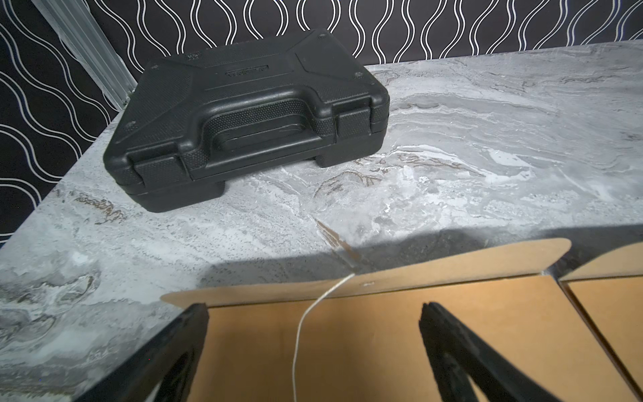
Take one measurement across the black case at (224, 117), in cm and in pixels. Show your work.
Physical size ≈ 21.7 cm
Edges: (106, 150), (373, 77)
Apparent size = √((373 − 106)² + (150 − 77)²) = 277 px
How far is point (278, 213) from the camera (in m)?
0.194
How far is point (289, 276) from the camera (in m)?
0.161
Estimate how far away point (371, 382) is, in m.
0.119
